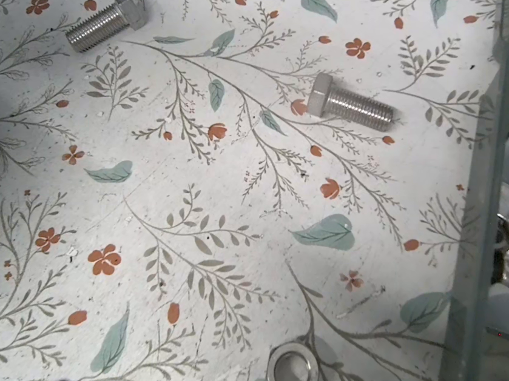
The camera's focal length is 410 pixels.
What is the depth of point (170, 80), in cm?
27.0
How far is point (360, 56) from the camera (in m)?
0.276
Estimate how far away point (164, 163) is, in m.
0.244
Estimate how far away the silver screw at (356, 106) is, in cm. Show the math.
Physical size ≈ 5.0 cm
Opposite edges: (311, 91), (392, 118)
Size in the image = sqrt((392 - 311)^2 + (118 - 91)^2) = 85 px
Distance from the camera = focal length * physical size / size in the image = 410 * 5.0 / 85 = 24.1 cm
